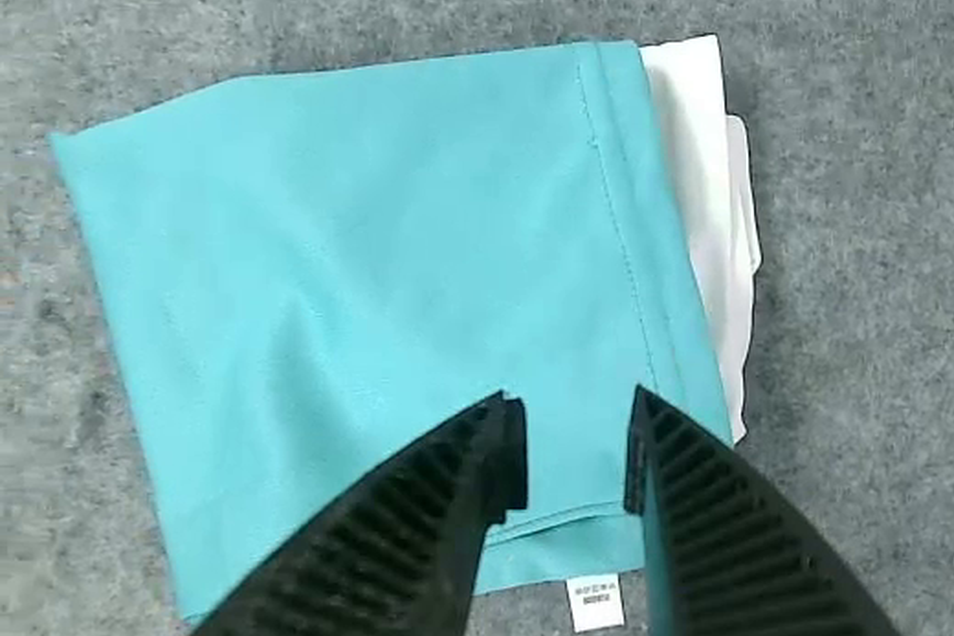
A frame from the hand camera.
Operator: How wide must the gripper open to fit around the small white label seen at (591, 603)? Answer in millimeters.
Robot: 14 mm
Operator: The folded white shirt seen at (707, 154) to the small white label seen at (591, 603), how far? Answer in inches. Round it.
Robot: 5 in
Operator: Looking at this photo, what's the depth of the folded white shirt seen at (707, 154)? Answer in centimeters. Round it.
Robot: 25 cm
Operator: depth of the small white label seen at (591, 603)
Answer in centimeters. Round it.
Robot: 22 cm
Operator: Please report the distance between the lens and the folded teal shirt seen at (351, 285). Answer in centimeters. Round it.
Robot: 22 cm
